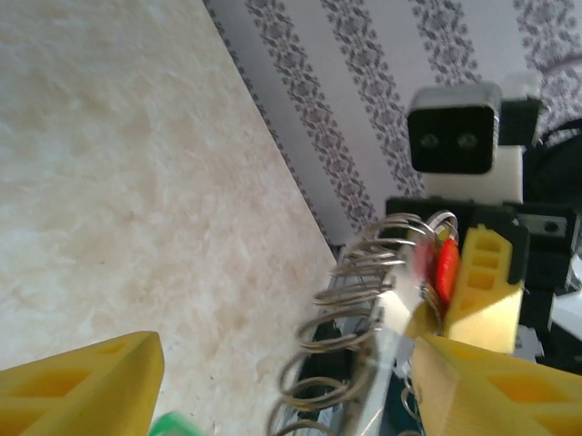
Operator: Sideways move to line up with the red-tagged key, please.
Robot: Right 6.9 centimeters.
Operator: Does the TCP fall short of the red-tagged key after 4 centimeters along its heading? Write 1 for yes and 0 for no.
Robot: 1
